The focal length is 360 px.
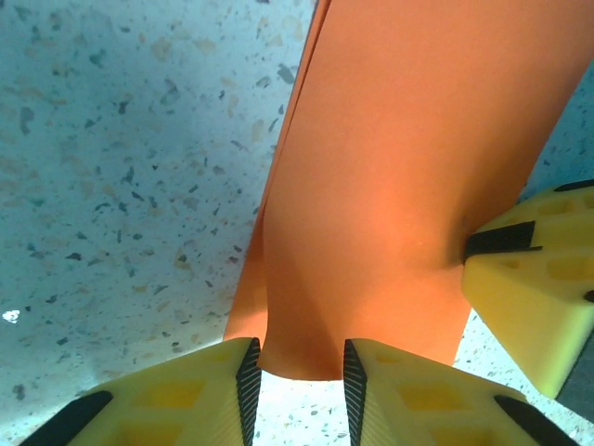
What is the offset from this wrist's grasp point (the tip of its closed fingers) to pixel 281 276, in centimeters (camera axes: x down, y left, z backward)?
(-1.9, 0.6, -0.9)

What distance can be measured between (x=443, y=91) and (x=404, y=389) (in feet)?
0.272

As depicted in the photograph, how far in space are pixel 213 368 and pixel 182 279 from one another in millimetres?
27

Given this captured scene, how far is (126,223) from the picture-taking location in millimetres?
82

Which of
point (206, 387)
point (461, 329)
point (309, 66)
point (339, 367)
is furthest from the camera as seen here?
point (461, 329)

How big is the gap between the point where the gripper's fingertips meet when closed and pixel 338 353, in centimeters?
2.9

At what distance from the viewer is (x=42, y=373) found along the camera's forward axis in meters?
0.084

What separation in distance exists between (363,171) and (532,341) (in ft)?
0.215

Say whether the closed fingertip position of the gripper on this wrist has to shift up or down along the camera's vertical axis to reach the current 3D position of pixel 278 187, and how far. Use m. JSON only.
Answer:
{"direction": "up", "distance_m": 0.043}

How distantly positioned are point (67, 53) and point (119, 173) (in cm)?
2.4

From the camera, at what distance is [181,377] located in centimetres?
6.9

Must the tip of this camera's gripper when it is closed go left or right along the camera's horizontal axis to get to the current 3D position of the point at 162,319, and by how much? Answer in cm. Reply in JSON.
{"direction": "left", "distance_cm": 3.6}

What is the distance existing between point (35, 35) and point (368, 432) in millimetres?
94

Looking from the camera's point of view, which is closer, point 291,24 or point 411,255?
point 291,24

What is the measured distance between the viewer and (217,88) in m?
0.081

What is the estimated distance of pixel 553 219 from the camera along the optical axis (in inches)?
4.54

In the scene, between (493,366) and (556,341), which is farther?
(493,366)

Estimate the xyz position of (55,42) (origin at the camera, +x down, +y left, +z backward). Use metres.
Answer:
(-0.034, 0.045, -0.067)

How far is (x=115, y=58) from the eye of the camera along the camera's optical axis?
2.81 inches

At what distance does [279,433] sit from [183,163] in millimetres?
96

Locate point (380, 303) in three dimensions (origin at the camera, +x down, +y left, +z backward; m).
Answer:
(0.027, -0.028, -0.121)

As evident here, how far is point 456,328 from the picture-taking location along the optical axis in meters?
0.143

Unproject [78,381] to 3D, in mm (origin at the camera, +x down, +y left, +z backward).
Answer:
(39, 54, -88)

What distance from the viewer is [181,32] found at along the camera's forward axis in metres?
0.075

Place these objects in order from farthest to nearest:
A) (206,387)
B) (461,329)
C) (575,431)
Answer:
(575,431), (461,329), (206,387)

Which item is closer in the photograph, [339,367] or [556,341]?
[556,341]

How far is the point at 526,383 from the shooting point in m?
0.183
